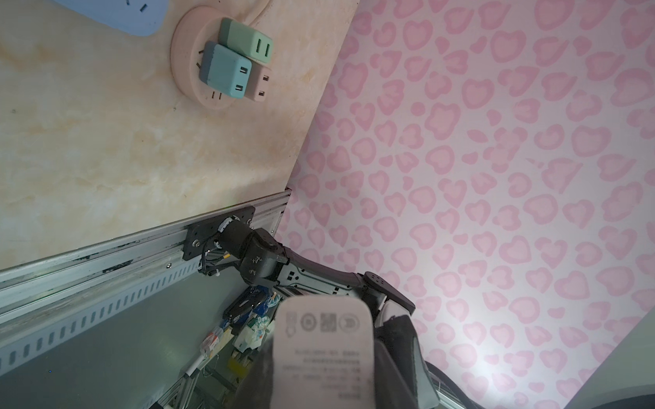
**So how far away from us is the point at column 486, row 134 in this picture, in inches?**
The camera is 26.5in from the point at column 486, row 134.

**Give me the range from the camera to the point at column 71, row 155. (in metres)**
It's about 0.240m away.

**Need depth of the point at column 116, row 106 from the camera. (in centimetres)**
Maybe 25.7cm.

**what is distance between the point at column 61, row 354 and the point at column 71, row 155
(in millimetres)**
Best guess: 259mm.

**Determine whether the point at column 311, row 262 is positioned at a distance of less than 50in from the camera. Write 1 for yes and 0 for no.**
1

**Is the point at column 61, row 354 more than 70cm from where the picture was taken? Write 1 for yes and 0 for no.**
0

